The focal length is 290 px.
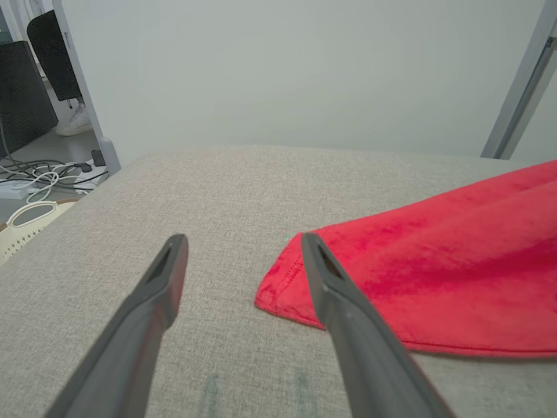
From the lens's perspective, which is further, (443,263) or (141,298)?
(443,263)

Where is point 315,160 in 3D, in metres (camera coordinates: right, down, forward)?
(0.047, -0.061, 0.372)

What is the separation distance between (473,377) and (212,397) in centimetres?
13.5

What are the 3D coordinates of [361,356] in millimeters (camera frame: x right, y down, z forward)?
(18, 32, 64)

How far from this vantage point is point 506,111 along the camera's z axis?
0.59 meters

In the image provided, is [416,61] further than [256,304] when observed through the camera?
Yes

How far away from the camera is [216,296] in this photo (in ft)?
0.63

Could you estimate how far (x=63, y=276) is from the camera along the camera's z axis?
0.21m

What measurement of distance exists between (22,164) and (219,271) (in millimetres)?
1407

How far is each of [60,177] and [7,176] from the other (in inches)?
10.01

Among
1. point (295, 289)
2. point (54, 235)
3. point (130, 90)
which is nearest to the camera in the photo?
point (295, 289)

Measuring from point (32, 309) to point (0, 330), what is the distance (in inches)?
0.88

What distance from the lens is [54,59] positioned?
1.13 meters

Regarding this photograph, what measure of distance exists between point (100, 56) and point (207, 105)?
0.28 meters

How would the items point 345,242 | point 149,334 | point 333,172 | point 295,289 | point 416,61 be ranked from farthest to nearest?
point 416,61 > point 333,172 > point 345,242 > point 295,289 > point 149,334

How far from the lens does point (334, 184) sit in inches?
12.16

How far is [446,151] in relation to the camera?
0.65 meters

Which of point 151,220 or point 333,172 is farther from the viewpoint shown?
point 333,172

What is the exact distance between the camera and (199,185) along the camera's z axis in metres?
0.31

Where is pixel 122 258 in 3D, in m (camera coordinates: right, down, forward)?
(-0.126, 0.040, 0.223)

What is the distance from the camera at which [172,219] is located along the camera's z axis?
0.854ft

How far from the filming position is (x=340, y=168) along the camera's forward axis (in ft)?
1.15

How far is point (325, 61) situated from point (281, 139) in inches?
7.49
